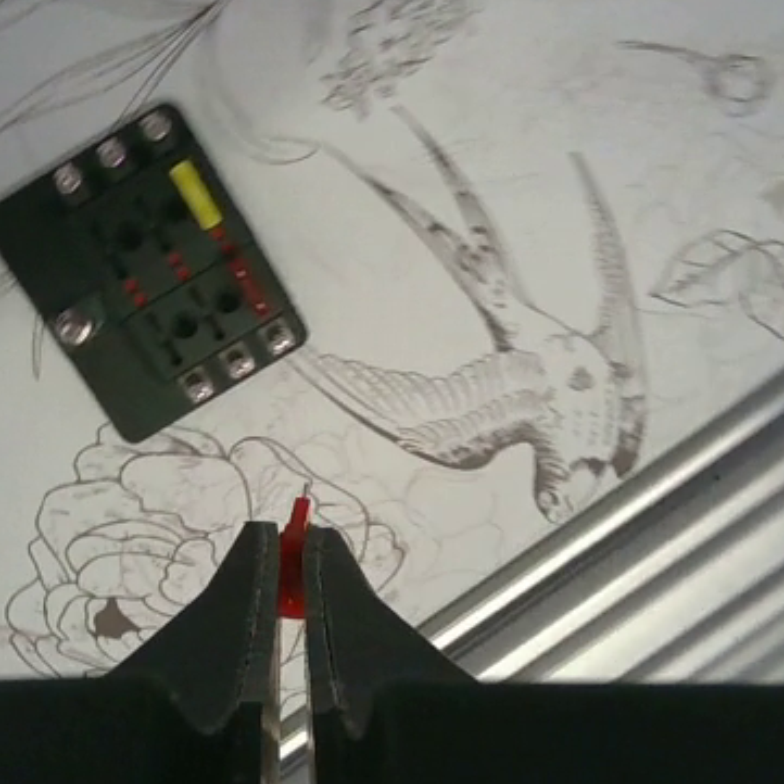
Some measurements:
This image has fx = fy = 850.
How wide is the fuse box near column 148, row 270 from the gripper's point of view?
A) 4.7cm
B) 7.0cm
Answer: B
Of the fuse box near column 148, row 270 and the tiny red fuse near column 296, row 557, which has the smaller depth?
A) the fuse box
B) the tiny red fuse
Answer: B
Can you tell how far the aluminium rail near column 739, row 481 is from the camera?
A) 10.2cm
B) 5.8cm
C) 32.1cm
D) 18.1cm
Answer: C
